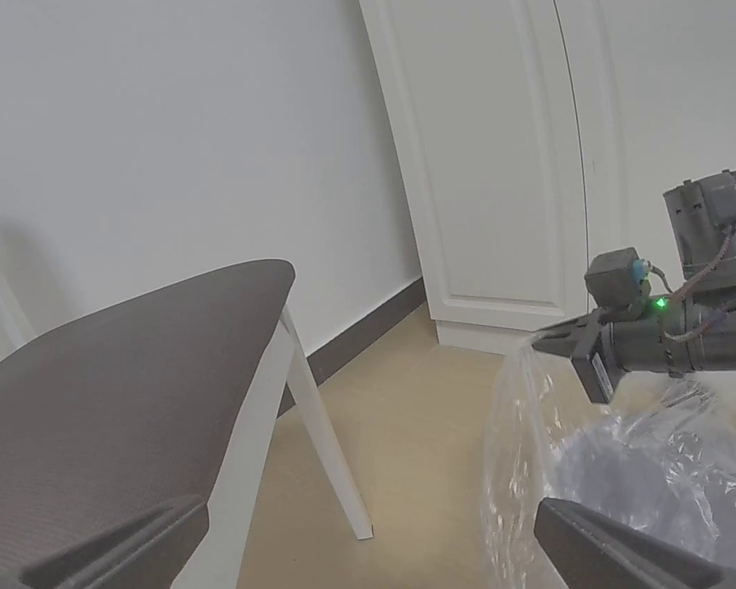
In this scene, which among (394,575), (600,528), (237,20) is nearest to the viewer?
(600,528)

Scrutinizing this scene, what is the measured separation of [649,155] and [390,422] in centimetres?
70.1

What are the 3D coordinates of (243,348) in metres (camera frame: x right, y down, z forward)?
(-0.071, 0.030, 0.198)

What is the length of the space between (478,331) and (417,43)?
0.67 m

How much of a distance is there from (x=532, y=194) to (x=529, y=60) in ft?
0.82

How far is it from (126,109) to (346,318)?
716 millimetres

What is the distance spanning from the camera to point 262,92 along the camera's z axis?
0.75 metres

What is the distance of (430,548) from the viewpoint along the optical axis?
446mm

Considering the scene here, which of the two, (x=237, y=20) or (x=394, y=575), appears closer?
(x=394, y=575)

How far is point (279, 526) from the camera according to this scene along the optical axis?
53.5 cm

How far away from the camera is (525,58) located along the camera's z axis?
553 millimetres

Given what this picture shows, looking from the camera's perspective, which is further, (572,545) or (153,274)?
(153,274)

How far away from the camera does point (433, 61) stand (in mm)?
662

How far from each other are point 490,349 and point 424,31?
2.437 feet

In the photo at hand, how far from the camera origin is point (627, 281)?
0.22 meters

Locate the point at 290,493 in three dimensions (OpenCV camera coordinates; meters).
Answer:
(-0.145, 0.367, 0.606)

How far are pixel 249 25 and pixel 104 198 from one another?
1.670 feet

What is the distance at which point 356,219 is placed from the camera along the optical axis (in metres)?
1.00

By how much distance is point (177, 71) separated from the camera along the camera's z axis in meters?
0.61

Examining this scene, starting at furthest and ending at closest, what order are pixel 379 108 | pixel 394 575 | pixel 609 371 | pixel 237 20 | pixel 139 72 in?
pixel 379 108 → pixel 237 20 → pixel 139 72 → pixel 394 575 → pixel 609 371

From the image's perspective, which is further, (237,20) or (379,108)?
(379,108)

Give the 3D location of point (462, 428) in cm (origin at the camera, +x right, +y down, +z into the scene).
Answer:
(18.6, 26.2, 67.0)

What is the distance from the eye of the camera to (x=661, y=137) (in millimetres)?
466
